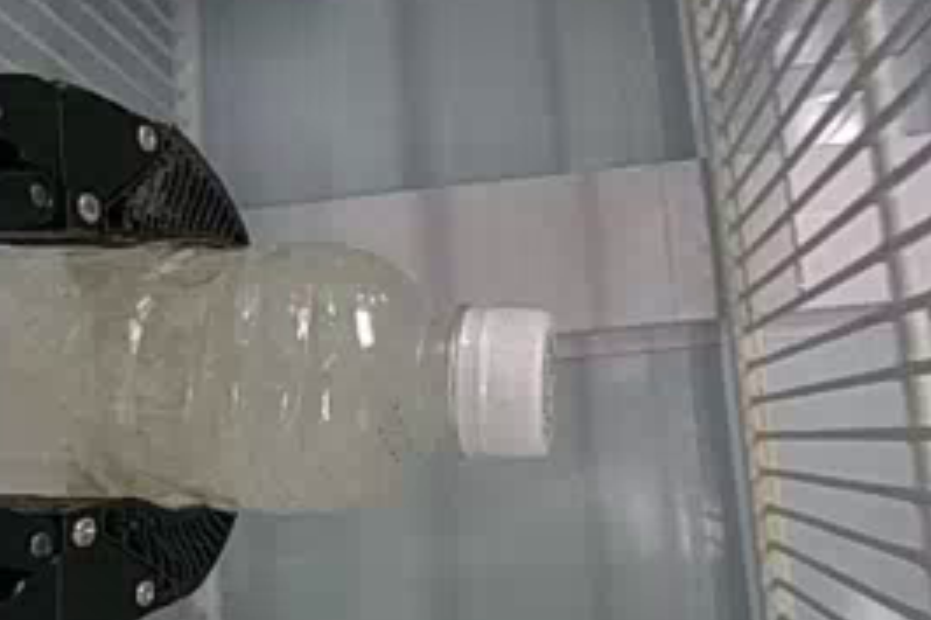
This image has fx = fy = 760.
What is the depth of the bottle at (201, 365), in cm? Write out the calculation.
True size ~ 5.0 cm
Endpoints: (201, 250), (201, 502)
Size in pixels = 502 - 250 = 252 px
Depth = focal length * true size / size in pixels = 760 * 5.0 / 252 = 15.1 cm
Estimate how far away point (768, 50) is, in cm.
29.3
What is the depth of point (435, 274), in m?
0.396
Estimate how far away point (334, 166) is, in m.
0.417
